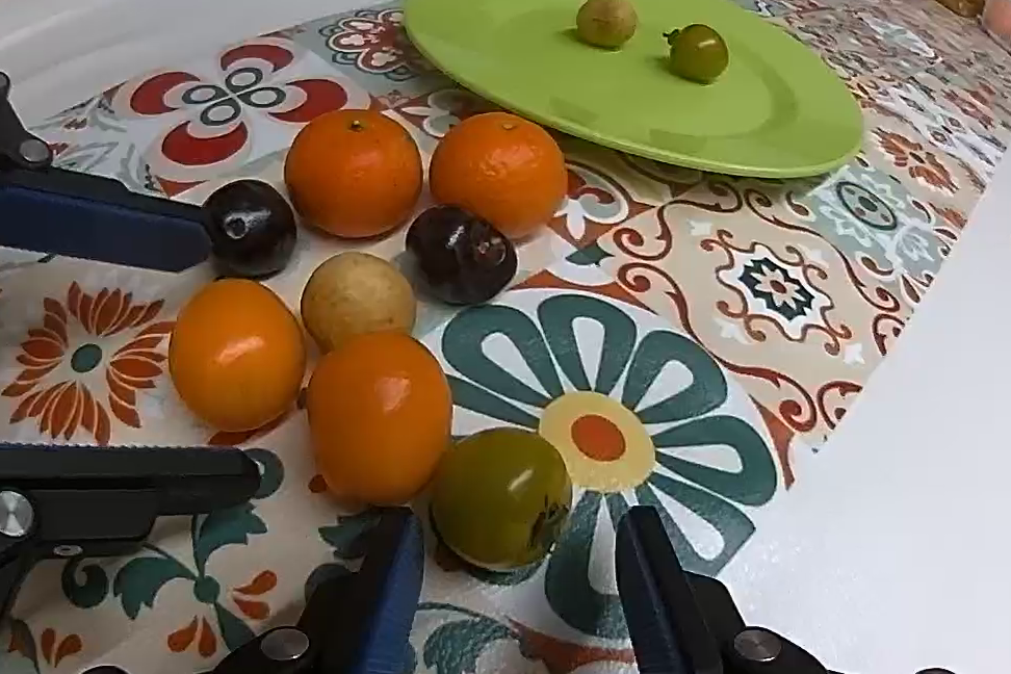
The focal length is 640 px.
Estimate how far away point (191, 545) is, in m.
0.119
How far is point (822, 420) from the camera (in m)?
0.166
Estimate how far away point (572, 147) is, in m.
0.228
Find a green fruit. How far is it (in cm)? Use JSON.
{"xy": [500, 514], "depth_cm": 11.3}
